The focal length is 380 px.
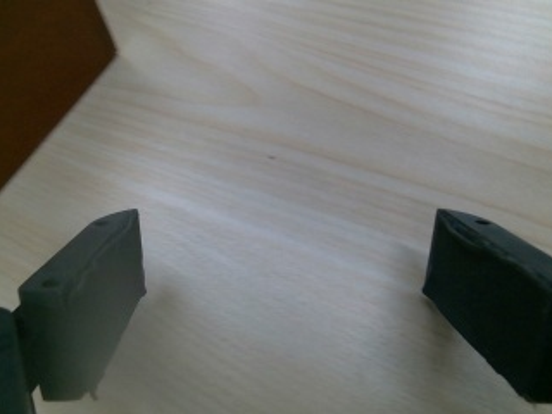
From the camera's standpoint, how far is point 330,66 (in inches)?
5.78

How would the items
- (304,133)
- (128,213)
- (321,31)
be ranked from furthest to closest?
(321,31)
(304,133)
(128,213)

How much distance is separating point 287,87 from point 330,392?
0.104 metres

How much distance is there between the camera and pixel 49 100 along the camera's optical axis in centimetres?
12.6

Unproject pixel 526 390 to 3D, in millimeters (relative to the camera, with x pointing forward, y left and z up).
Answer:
(67, -43, -31)

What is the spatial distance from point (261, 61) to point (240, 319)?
0.100 m

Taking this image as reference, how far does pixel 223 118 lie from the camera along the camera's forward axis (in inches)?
5.33

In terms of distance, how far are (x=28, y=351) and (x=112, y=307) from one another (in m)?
0.018

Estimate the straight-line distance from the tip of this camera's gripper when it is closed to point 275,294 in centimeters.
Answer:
1.7

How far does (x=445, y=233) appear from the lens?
3.34 inches

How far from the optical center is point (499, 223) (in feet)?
0.386

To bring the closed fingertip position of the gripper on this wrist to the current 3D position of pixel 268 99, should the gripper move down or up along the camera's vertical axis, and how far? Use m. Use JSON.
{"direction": "up", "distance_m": 0.049}

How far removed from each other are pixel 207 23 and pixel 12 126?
0.289 feet

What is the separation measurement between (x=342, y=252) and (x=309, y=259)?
1.0 centimetres

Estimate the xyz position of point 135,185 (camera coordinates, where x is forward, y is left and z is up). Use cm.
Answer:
(12.3, 4.7, 0.7)

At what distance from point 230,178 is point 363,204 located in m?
0.044

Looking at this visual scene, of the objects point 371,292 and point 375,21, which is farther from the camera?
point 375,21

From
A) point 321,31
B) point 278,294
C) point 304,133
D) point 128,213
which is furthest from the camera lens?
point 321,31

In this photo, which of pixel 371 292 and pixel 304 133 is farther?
pixel 304 133

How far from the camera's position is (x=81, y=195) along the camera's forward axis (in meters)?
0.121

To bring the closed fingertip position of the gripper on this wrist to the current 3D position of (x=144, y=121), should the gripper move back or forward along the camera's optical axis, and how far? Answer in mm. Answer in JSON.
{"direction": "forward", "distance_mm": 22}

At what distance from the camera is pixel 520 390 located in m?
0.068

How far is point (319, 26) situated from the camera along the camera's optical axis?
15.7cm

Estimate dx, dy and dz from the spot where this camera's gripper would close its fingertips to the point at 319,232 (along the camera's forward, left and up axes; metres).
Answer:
(0.003, -0.012, 0.001)

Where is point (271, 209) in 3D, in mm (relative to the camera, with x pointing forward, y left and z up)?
(119, 2, -1)

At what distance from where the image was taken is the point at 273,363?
9.9cm
